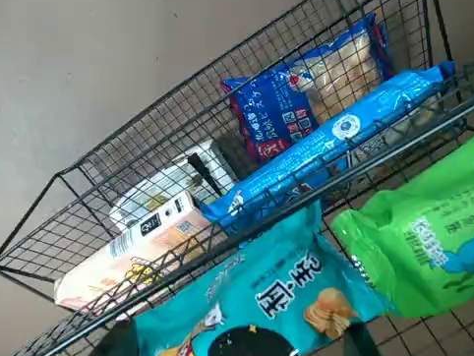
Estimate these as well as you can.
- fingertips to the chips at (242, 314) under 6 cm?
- yep
